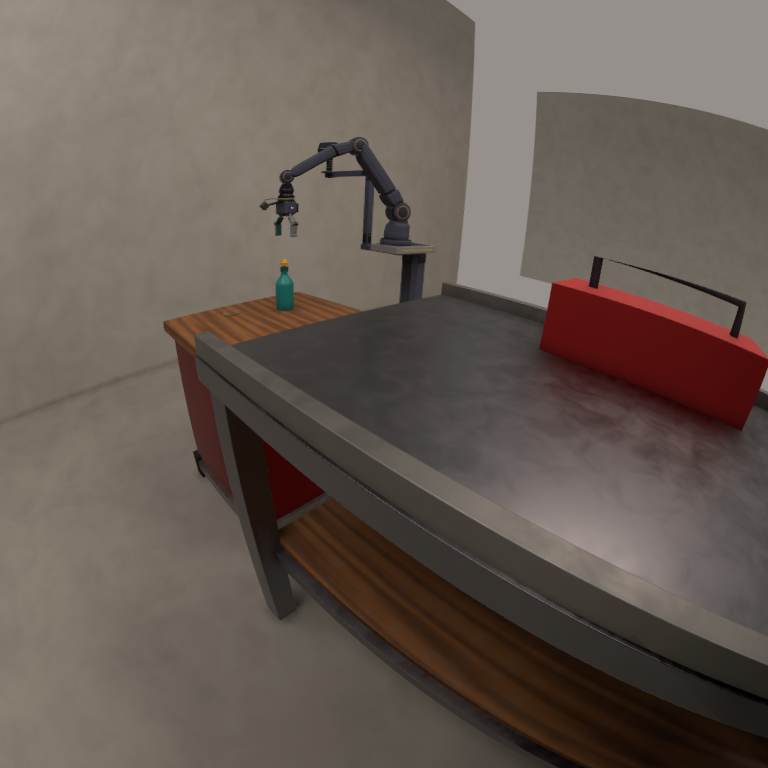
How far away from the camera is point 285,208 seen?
47.16 inches

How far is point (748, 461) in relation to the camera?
38.9 centimetres

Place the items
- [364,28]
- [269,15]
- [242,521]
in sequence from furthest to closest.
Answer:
[364,28] > [269,15] > [242,521]

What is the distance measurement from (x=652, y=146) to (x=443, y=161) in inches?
183.11

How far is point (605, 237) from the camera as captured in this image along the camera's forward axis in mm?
6055

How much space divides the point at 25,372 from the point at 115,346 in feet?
2.436

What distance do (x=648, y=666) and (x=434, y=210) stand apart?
481.3 centimetres

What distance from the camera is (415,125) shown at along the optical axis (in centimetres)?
352.6

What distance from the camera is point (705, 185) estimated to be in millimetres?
4246

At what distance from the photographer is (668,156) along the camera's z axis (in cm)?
453.7

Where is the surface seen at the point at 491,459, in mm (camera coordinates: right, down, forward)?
(124, 87, 410)

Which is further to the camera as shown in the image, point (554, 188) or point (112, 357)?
point (554, 188)

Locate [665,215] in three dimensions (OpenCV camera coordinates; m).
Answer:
(5.277, -3.159, 5.041)

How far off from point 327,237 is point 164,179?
1.647 m

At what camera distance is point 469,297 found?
108.4 centimetres

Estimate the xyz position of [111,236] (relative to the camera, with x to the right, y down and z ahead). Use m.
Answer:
(-1.861, -1.007, 1.916)

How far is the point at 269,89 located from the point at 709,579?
11.541 feet

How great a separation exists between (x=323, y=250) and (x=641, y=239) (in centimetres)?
612.8

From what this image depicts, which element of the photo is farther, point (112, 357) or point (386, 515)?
point (112, 357)

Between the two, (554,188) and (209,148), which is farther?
(554,188)

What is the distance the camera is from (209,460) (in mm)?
1414

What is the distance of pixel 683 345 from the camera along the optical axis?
0.530 metres

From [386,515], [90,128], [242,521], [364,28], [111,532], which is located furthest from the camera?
[364,28]
